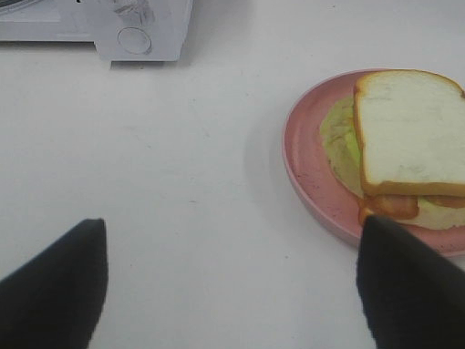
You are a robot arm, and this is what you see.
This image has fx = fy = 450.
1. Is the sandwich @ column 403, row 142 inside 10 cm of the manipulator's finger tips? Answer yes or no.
No.
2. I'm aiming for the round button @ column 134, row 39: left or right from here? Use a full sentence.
In the photo, the round button @ column 134, row 39 is found to the left of the gripper.
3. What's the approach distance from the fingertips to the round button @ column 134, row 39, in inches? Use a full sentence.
In the pointing direction, the distance still to close between the jaws and the round button @ column 134, row 39 is 16 in.
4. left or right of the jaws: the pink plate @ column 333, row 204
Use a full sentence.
To center on the pink plate @ column 333, row 204, the arm must translate right.
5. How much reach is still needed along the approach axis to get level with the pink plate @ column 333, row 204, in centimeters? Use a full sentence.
Ignoring sideways offset, the pink plate @ column 333, row 204 is ahead of the fingertips along the approach axis by 25 cm.
